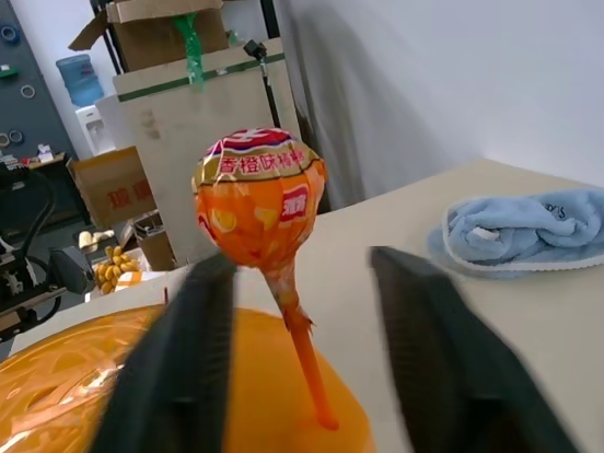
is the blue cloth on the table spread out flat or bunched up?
It's bunched up in a loosely folded heap.
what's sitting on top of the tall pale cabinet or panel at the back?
An open cardboard box is on top of it.
point column 286, row 102 further from lens than point column 424, row 293
Yes.
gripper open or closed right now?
Open.
